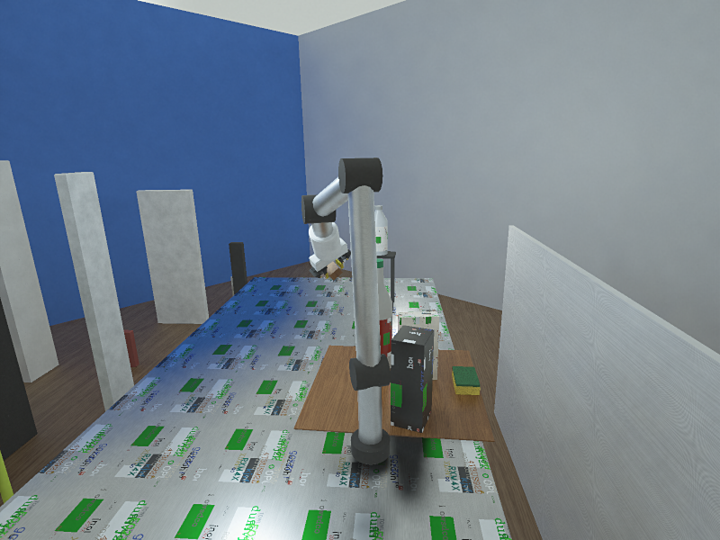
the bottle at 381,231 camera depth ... 150.9 centimetres
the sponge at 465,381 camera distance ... 101.0 centimetres
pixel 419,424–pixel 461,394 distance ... 18.4 centimetres
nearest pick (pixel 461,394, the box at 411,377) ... the box at 411,377
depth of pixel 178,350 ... 126.9 centimetres
